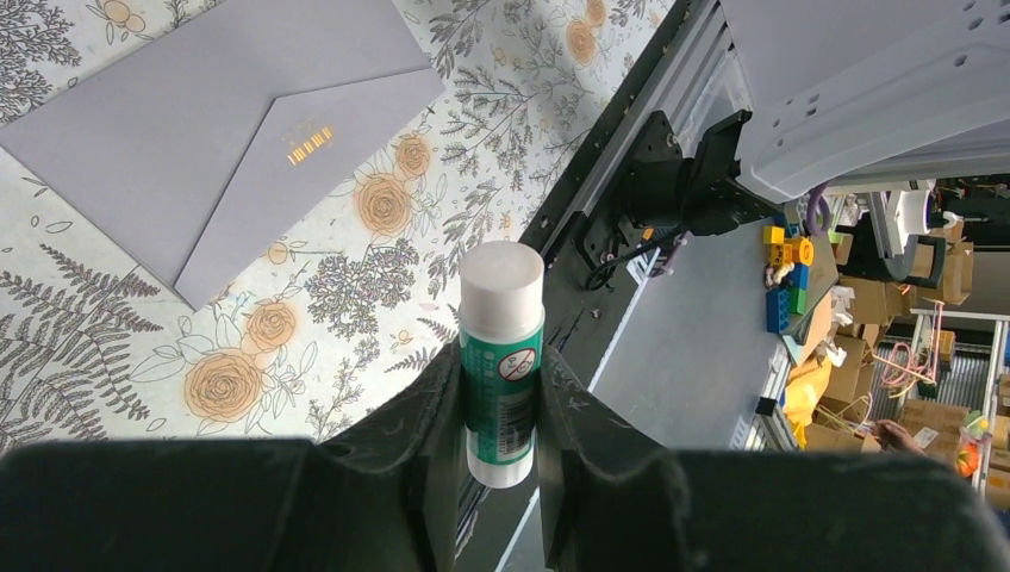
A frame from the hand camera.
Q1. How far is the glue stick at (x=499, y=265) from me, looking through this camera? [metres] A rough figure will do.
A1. About 0.11m

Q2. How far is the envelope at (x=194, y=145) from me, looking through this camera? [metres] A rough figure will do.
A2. About 0.27m

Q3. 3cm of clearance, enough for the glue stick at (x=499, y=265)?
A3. Yes

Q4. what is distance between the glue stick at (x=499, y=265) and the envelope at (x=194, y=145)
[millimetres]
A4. About 237mm

